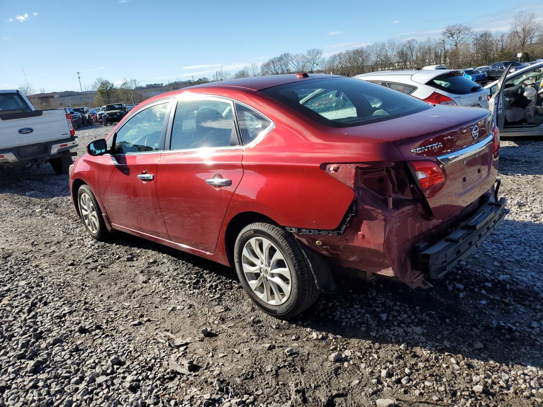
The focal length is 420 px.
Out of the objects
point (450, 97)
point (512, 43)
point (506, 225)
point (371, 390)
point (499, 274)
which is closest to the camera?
point (371, 390)

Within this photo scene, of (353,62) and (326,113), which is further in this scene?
(353,62)

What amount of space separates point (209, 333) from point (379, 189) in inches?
65.7

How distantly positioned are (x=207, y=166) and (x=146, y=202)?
106cm

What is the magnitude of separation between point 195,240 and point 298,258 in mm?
1203

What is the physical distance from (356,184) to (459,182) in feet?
2.61

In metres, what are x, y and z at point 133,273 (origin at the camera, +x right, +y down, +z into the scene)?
(-1.43, 0.72, 4.34)

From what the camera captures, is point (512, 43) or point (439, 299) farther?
point (512, 43)

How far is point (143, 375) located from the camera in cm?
270

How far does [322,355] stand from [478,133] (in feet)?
6.11

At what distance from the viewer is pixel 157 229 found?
412 cm

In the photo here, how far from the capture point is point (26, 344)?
3.17 meters

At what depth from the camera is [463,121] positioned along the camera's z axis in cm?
281

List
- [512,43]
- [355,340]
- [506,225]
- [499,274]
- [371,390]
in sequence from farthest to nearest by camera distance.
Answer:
[512,43] > [506,225] > [499,274] > [355,340] > [371,390]

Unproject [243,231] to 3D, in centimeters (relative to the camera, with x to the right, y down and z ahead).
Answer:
(-21, 21, 317)

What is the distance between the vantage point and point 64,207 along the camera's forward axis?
752cm

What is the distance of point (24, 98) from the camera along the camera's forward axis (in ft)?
37.3

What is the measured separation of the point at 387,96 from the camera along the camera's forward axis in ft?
11.9

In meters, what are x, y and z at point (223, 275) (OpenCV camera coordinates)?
(-0.47, 0.70, 4.06)

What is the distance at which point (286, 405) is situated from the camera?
236cm

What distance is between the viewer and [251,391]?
2.49 meters

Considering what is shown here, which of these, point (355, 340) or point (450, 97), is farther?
point (450, 97)

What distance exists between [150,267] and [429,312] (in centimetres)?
279
